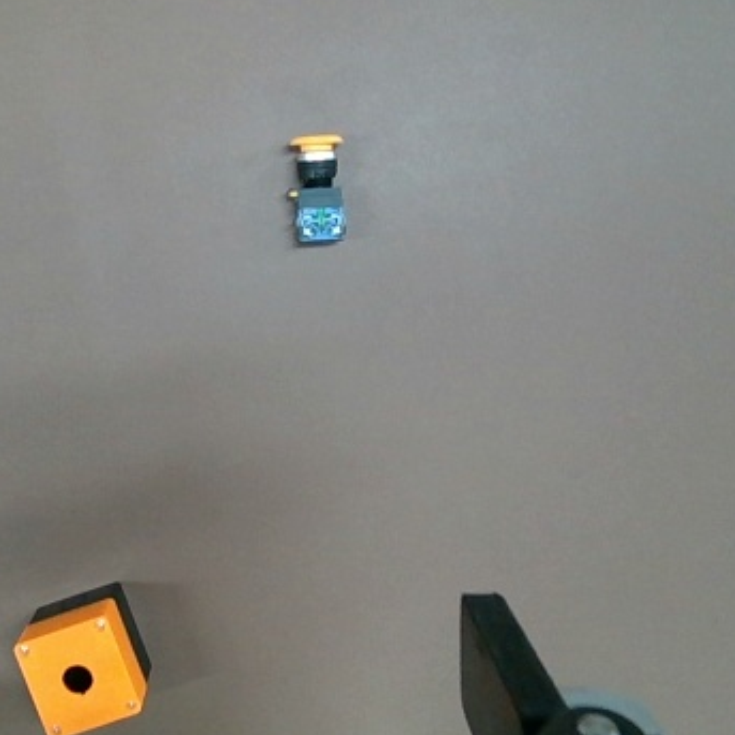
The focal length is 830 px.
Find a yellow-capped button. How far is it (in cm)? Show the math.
Location: (315, 193)
Edge pixels: (315, 135), (318, 244)
Size in pixels = √((318 - 315)² + (244 - 135)²) = 109 px
Real size ≈ 7.8 cm
Depth = focal length × real size / size in pixels = 830 × 7.8 / 109 = 59.4 cm
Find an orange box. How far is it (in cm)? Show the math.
Location: (86, 661)
Edge pixels: (63, 605), (104, 724)
Size in pixels = √((104 - 63)² + (724 - 605)²) = 126 px
Real size ≈ 9.0 cm
Depth = focal length × real size / size in pixels = 830 × 9.0 / 126 = 59.3 cm
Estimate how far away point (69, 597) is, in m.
0.651
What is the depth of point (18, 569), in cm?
64.9
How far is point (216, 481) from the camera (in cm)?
64.5
